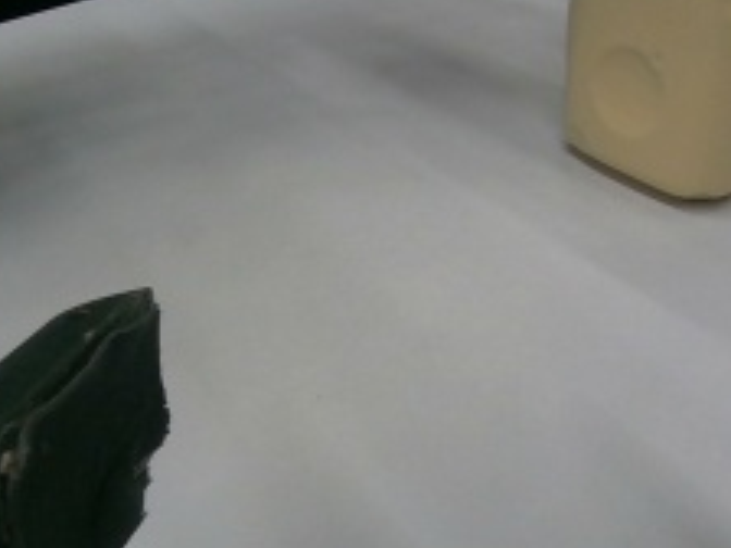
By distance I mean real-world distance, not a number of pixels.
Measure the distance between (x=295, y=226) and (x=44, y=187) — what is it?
0.439 ft

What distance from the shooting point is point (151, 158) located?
1.140ft

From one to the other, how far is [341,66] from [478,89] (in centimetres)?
8.4

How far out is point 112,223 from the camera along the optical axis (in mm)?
308

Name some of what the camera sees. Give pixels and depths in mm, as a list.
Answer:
- cream square cup (706, 30): 226 mm

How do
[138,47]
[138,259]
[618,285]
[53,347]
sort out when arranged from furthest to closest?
[138,47] > [138,259] > [618,285] > [53,347]

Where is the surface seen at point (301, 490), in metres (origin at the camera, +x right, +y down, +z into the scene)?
(-0.018, 0.060, 0.195)

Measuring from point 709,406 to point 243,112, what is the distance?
269 millimetres

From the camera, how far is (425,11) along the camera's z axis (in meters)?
0.458

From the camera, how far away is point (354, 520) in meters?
0.186

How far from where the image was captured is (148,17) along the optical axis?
500 millimetres

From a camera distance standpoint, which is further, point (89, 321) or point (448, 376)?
point (448, 376)

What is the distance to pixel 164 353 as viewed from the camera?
243 mm

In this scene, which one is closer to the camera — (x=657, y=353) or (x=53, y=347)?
(x=53, y=347)

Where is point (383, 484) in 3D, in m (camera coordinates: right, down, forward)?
(0.005, 0.058, 0.194)

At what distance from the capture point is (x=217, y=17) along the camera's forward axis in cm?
48.6

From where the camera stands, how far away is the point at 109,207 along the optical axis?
31.9 centimetres
